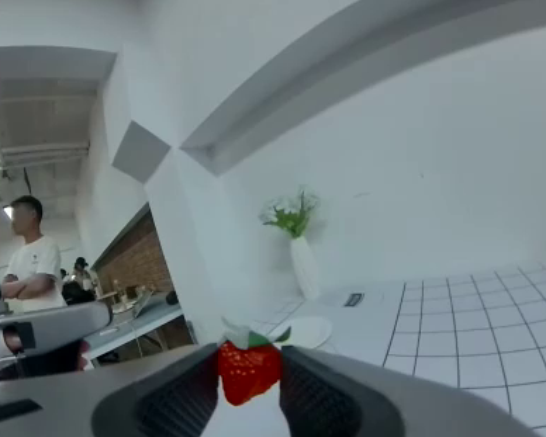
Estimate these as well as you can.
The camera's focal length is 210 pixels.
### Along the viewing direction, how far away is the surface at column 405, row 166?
48.5 centimeters.

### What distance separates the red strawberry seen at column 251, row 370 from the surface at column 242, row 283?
78.3 centimeters.

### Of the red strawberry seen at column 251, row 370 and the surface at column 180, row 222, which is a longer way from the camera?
The surface at column 180, row 222.

